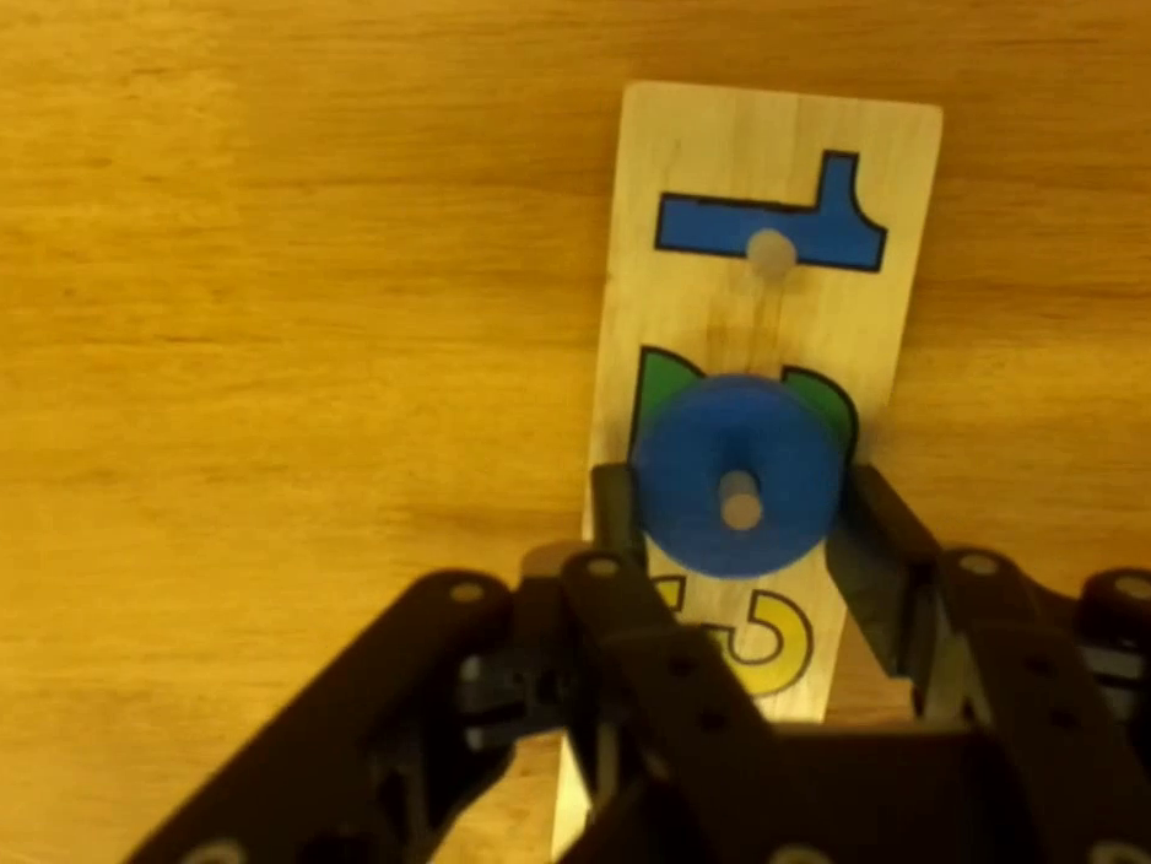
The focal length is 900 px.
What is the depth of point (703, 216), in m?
0.162
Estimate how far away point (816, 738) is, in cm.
9.5
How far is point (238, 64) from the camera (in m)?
0.167
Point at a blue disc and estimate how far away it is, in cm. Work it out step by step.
Pixel: (733, 426)
Endpoints: (664, 405), (808, 549)
Span in the image = √((808 - 664)² + (549 - 405)²) = 204 px
Actual span ≈ 3.7 cm
Depth = focal length × actual span / span in the image = 900 × 3.7 / 204 = 16.3 cm
